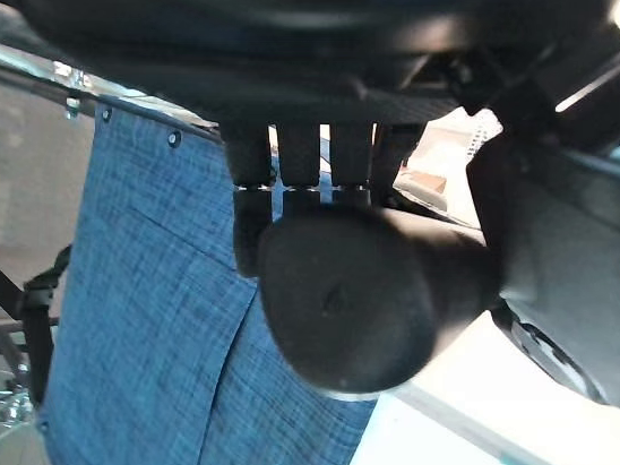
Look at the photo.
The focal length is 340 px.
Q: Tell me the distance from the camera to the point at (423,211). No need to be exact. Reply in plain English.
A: The camera is 138 mm from the point at (423,211).
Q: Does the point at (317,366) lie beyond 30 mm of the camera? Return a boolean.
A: true
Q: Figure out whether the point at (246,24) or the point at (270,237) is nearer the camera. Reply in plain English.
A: The point at (246,24) sits closer.
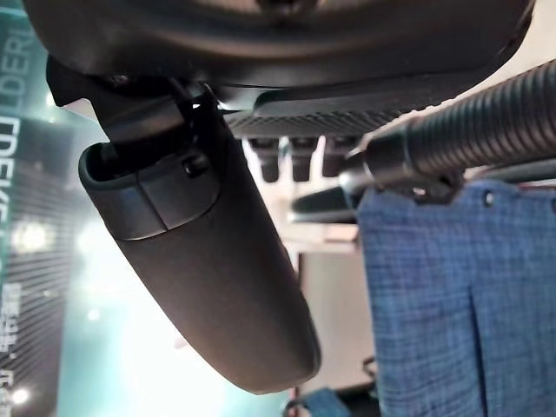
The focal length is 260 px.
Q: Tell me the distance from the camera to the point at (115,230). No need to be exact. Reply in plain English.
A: The camera is 62 mm from the point at (115,230).
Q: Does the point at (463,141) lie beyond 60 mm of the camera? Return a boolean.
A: true
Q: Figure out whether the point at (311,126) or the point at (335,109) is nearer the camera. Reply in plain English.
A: The point at (335,109) sits closer.
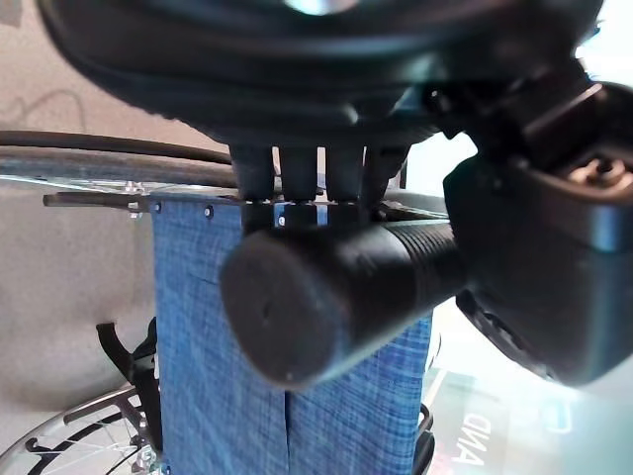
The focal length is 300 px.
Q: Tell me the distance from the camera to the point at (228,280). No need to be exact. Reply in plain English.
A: The camera is 65 mm from the point at (228,280).
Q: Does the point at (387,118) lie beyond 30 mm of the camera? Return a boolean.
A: true
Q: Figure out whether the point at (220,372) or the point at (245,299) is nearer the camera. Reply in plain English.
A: The point at (245,299) sits closer.
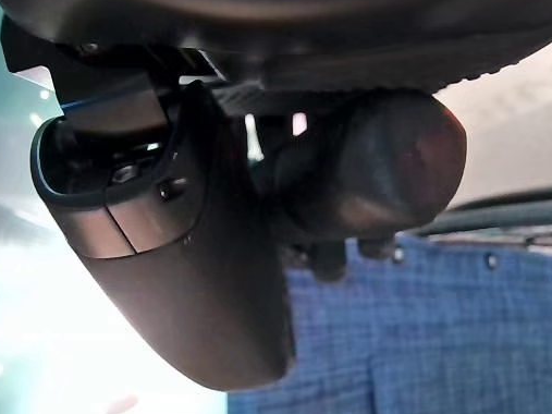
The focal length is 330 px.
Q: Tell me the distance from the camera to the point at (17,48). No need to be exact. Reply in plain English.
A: The camera is 58 mm from the point at (17,48).
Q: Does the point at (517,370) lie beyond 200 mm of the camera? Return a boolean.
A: true
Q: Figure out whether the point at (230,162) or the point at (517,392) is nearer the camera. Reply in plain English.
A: The point at (230,162) sits closer.
